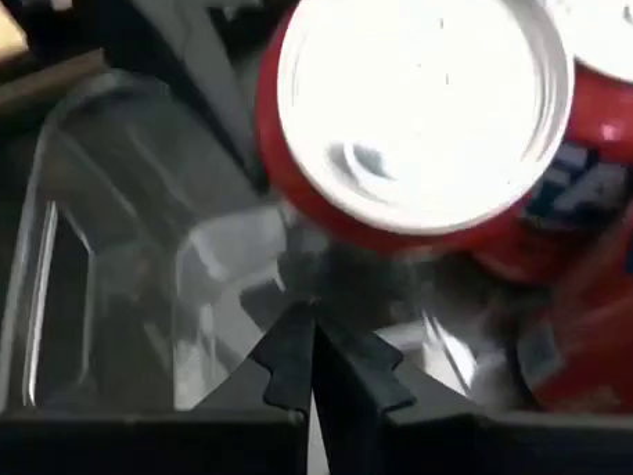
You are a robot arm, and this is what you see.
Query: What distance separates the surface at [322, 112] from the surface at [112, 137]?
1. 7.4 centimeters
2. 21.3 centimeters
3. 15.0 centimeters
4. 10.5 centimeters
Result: 3. 15.0 centimeters
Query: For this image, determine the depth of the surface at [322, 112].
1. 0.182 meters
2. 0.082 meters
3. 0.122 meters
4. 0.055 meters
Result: 2. 0.082 meters
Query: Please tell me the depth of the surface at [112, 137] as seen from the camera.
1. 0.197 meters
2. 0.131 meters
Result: 1. 0.197 meters
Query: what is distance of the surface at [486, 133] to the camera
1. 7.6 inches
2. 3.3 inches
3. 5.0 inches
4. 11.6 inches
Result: 2. 3.3 inches
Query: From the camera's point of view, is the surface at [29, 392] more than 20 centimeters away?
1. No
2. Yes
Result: 1. No
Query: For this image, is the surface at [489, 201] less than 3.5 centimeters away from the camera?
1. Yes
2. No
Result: 2. No
